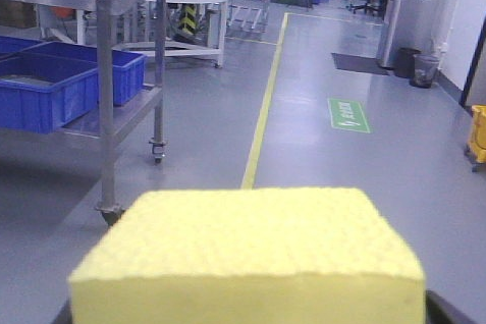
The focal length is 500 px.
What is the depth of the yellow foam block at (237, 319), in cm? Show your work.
Real span ~ 5.3 cm
Endpoints: (73, 319), (422, 319)
Span in pixels = 422 - 73 = 349 px
Depth = focal length * real span / span in pixels = 500 * 5.3 / 349 = 7.6 cm
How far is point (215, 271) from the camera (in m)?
0.074
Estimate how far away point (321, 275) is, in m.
0.075
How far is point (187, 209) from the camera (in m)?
0.093
